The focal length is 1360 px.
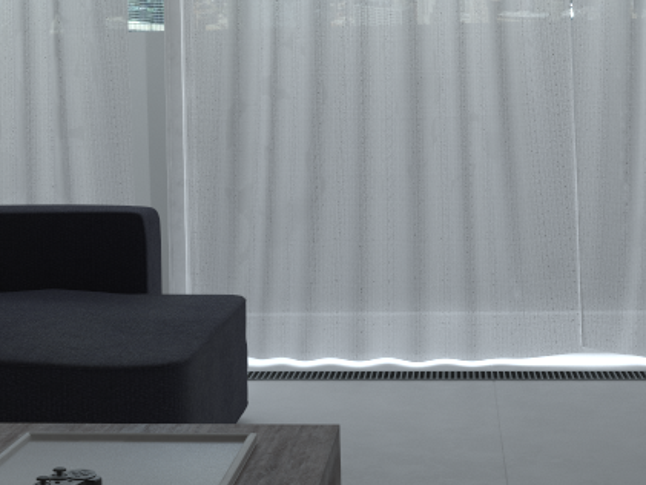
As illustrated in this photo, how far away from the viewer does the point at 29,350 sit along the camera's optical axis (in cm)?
262

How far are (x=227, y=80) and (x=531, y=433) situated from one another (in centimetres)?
139

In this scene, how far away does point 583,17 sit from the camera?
3793mm

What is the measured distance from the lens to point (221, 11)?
3.93 metres

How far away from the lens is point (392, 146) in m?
3.93

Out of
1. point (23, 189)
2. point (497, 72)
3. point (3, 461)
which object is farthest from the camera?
point (23, 189)

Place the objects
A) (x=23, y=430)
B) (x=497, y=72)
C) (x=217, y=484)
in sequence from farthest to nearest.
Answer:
(x=497, y=72)
(x=23, y=430)
(x=217, y=484)

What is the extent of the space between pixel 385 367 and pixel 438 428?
0.72m

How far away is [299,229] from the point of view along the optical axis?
3954 millimetres

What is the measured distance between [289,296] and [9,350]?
4.81ft

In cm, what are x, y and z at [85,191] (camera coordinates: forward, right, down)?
(404, -71, -15)

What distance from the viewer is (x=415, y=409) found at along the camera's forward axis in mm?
3416

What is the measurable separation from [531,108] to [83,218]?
132cm

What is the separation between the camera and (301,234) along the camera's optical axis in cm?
395

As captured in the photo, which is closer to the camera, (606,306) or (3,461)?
(3,461)

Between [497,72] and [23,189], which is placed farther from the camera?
[23,189]

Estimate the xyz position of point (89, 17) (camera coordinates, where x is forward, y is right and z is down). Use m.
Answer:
(4.00, -0.70, -0.67)

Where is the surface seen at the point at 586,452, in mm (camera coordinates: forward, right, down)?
(2991, 566, 443)

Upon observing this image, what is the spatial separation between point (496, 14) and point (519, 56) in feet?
0.49

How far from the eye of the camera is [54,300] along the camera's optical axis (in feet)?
10.4

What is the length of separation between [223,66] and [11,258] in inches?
35.5

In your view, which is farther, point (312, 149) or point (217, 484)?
point (312, 149)

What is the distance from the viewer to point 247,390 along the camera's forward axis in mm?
3336
